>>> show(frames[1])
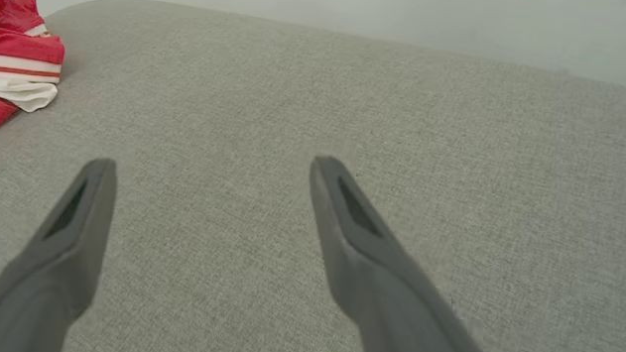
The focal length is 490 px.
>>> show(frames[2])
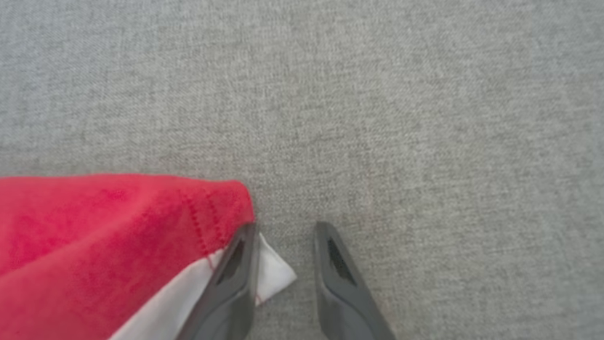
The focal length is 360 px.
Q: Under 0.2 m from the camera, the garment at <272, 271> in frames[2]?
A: Yes.
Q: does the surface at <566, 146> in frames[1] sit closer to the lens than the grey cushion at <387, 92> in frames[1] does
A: Yes.
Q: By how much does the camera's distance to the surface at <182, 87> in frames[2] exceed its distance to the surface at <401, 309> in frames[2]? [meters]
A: 0.028 m.
